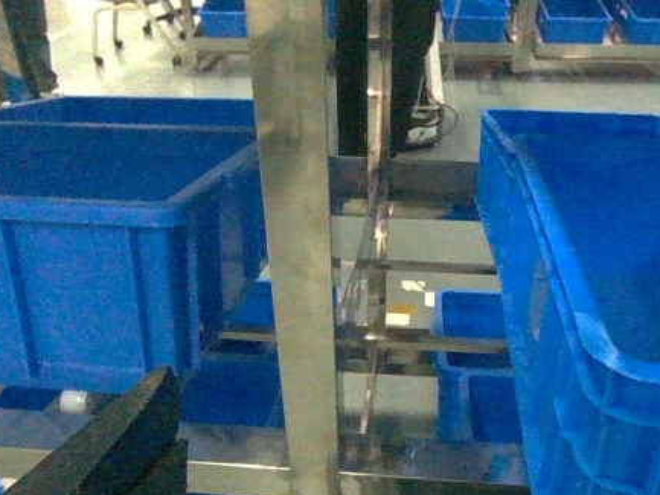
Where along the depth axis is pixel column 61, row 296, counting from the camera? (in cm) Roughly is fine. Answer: 51
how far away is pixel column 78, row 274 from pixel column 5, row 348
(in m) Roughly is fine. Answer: 0.10
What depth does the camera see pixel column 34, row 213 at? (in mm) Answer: 472
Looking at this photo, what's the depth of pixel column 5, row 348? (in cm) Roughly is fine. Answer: 54
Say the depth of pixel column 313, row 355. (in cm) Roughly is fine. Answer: 40
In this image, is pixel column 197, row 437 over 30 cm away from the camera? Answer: Yes
